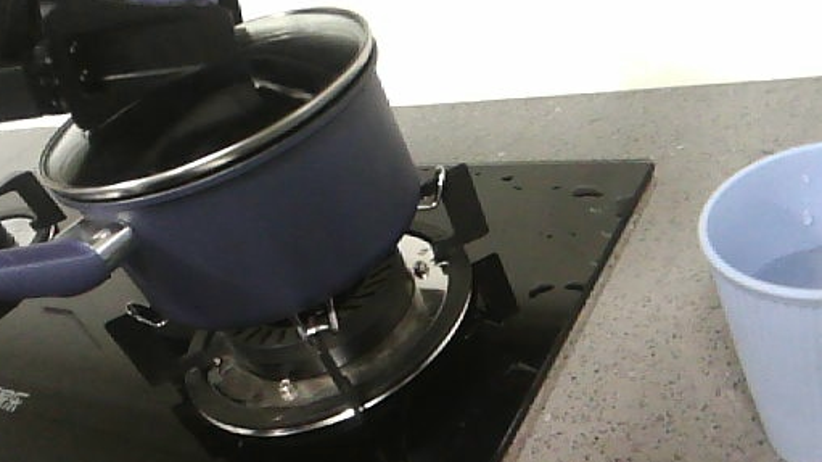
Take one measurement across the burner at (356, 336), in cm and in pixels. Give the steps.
Physical size: about 16.7 cm
Edge pixels: (198, 412), (470, 283)
Size in the image = sqrt((470 - 198)^2 + (412 - 283)^2) = 301 px
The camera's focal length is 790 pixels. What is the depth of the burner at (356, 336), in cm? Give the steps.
Depth = focal length * physical size / size in the image = 790 * 16.7 / 301 = 43.8 cm
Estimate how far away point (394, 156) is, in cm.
40.1
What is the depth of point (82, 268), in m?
0.330
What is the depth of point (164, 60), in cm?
34.2
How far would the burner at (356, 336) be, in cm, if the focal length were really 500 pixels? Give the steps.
Depth = focal length * physical size / size in the image = 500 * 16.7 / 301 = 27.7 cm
